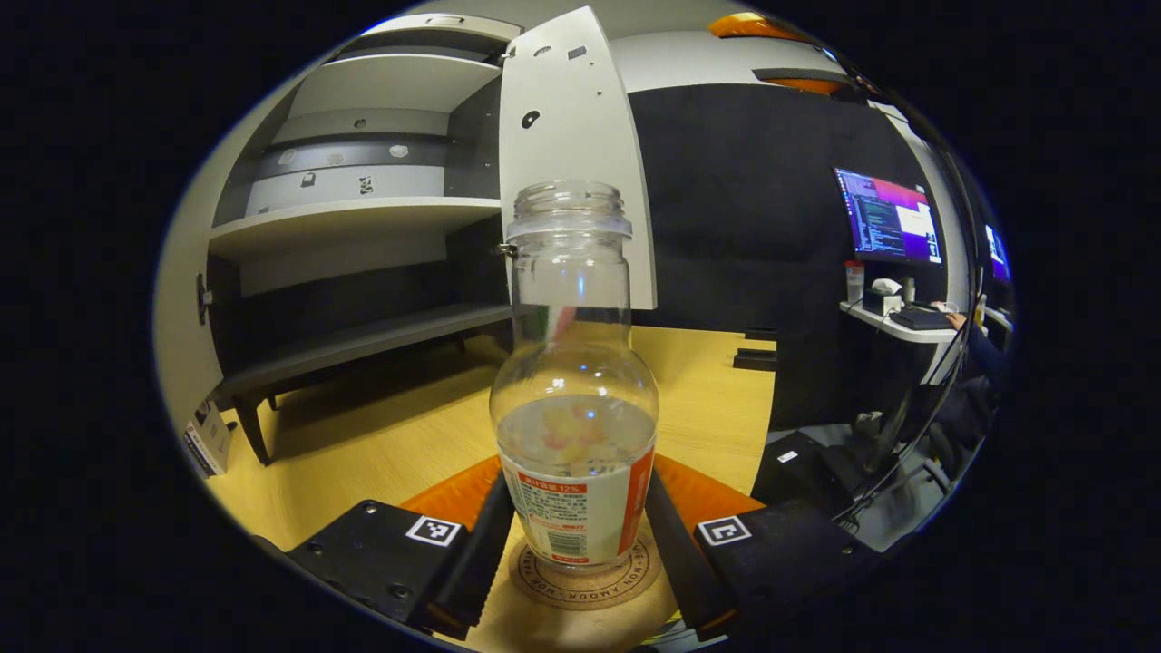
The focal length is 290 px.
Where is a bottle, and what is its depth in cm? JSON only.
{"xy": [574, 388], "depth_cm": 8.7}
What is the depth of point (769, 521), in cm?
5.7
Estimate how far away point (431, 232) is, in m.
0.506
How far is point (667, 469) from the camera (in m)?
0.120
